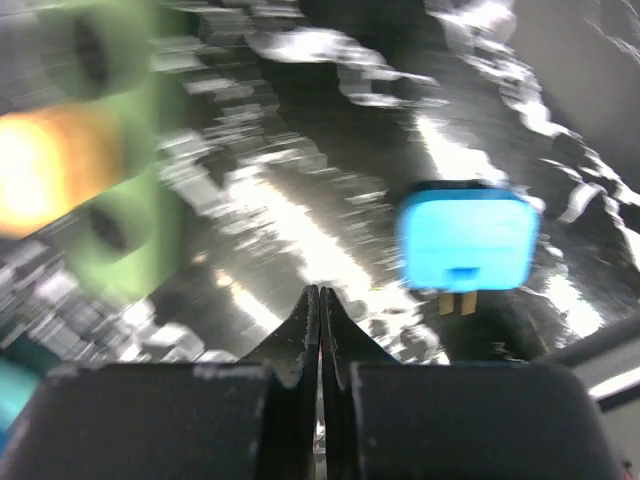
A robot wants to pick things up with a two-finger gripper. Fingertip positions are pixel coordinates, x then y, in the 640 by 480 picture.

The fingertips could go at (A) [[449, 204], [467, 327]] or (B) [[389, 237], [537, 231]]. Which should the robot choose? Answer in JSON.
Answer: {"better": "B", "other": "finger_hits_object"}

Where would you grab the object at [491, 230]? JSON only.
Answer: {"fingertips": [[382, 237], [543, 235]]}

